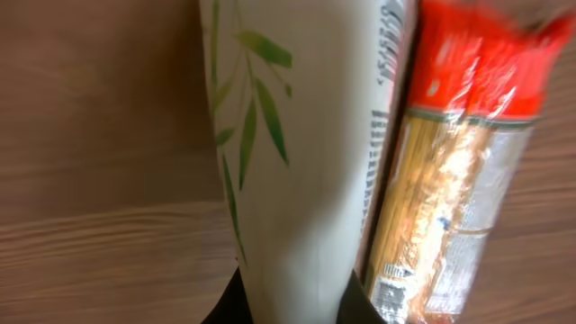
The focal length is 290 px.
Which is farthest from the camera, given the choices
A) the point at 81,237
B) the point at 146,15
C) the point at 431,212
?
the point at 81,237

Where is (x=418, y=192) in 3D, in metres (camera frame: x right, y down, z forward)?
(0.088, 0.020, 0.198)

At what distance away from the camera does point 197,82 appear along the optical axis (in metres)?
0.191

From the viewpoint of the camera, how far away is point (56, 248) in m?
0.233

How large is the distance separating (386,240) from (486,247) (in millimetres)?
112

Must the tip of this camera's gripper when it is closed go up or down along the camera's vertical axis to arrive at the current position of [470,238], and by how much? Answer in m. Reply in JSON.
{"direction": "down", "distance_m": 0.021}

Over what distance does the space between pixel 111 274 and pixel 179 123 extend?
0.152 meters

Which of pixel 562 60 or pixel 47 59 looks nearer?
pixel 47 59

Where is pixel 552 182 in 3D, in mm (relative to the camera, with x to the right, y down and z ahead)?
(217, 16, 238)

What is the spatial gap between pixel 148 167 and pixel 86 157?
1.69 inches

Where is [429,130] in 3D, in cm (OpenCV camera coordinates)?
(8.8, -2.1, 18.2)

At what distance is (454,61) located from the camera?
167 mm

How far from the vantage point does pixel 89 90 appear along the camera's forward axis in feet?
0.620

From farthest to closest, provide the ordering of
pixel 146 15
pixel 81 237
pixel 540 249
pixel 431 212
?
pixel 540 249, pixel 81 237, pixel 431 212, pixel 146 15

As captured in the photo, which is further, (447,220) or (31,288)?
(31,288)

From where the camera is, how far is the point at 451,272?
0.224 m

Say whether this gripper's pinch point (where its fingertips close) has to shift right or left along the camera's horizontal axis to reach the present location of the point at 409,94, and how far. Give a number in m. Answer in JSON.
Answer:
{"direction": "right", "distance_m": 0.078}

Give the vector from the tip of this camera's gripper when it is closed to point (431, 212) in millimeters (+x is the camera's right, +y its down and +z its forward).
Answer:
(99, 0, 105)

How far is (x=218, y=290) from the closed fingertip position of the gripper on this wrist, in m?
0.194

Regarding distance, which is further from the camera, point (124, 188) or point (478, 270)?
point (478, 270)

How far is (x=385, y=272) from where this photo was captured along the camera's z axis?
22.9 centimetres

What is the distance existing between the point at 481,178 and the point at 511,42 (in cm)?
8.2

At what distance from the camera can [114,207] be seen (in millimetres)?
222

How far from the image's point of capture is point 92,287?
25.1 cm

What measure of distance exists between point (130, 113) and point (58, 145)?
57 millimetres

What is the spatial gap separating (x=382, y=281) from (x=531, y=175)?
0.148 m

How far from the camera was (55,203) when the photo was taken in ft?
0.716
